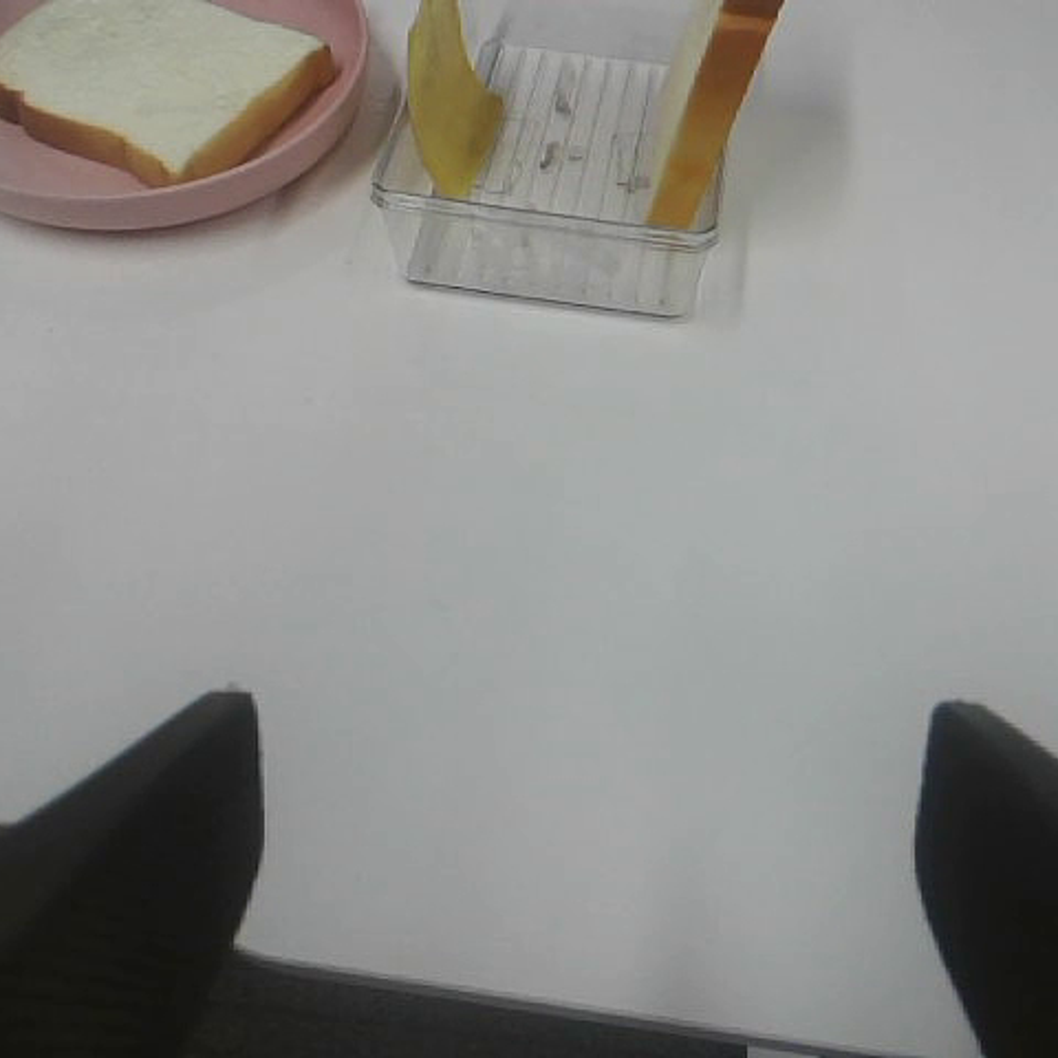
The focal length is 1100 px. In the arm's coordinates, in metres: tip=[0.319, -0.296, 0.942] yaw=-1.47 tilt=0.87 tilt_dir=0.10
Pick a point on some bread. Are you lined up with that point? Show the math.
Bread: at (166, 89)
Spot straight below the gripper: (582, 975)
Gap right in the image ≈ -0.175 m
Gap up in the image ≈ 0.344 m
Image right, in the arm's axes = (cos(yaw), sin(yaw)) = (cos(-1.47), sin(-1.47)) = (0.101, -0.995)
Image up, in the arm's axes = (-sin(yaw), cos(yaw)) = (0.995, 0.101)
Move = gap right × image right + gap up × image up = -0.175 × (0.101, -0.995) + 0.344 × (0.995, 0.101) = (0.325, 0.209) m
New position = tip + move = (0.319, -0.296) + (0.325, 0.209) = (0.644, -0.087) m
Length of the move = √(0.325² + 0.209²) = 0.386 m
Lined up (within 0.02 m)? 0.386 ≥ 0.02, so no
